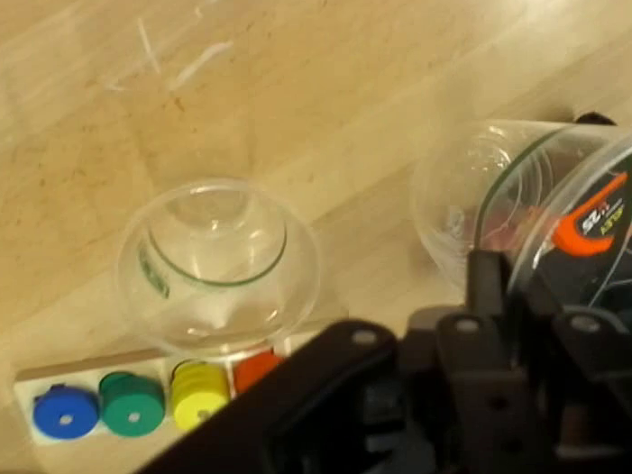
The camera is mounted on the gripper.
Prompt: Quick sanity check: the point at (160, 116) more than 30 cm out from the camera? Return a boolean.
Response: true

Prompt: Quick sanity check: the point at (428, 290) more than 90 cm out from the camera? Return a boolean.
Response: false

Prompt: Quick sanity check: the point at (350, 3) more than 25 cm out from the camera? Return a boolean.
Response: true

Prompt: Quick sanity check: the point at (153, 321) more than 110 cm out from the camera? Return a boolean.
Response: false

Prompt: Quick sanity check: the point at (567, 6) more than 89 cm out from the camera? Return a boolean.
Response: false

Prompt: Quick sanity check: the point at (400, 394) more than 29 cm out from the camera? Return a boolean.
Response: false

